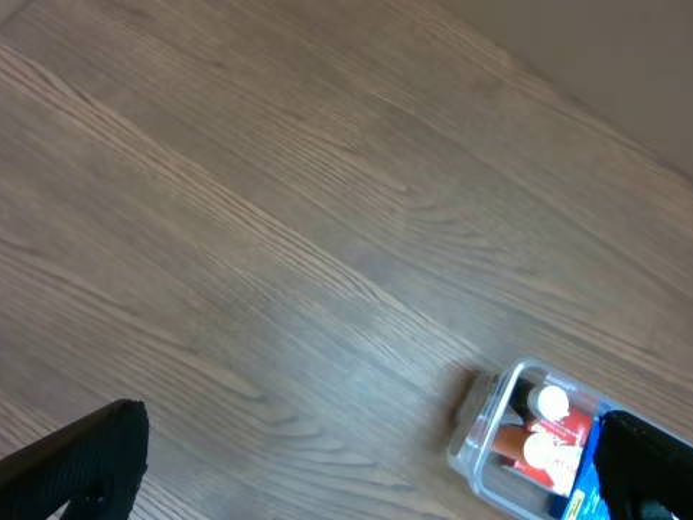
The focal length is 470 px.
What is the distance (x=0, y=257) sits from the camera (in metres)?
0.47

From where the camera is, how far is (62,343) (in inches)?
18.29

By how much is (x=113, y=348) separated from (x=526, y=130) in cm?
54.5

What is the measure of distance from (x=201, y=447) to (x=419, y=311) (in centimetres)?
26.3

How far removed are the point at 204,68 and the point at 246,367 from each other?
34.4 cm

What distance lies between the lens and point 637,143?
2.039ft

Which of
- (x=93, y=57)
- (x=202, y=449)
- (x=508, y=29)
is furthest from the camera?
(x=508, y=29)

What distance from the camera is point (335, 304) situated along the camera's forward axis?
20.18 inches

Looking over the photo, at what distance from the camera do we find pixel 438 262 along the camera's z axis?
0.54 meters

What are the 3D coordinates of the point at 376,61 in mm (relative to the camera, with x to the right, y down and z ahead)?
(38, -250, 589)

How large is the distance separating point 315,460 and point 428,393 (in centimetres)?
13.7

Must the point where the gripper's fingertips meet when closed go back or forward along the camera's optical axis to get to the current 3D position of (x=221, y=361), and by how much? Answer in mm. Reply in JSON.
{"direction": "forward", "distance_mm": 387}

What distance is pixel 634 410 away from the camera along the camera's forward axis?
0.54 m

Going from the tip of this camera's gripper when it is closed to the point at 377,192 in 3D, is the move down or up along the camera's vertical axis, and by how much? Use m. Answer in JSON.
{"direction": "up", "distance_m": 0.113}

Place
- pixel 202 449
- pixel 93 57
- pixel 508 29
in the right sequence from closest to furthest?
pixel 202 449 → pixel 93 57 → pixel 508 29

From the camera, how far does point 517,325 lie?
539 mm

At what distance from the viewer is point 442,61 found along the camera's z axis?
604 millimetres

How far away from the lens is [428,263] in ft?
1.77

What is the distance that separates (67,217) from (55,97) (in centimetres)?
13.7

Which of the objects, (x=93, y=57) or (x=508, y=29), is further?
(x=508, y=29)

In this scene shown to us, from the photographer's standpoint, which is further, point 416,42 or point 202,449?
point 416,42

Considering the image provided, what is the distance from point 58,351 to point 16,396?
51 mm

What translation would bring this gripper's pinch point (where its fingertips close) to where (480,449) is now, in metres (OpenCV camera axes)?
(0.115, 0.135, 0.315)

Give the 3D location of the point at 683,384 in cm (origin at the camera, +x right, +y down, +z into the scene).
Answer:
(41.9, 15.5, 55.6)

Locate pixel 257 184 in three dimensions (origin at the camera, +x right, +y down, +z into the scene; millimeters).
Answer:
(-98, -85, 530)

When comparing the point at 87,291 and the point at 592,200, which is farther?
the point at 592,200

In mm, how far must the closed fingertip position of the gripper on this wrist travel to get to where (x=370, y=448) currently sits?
423
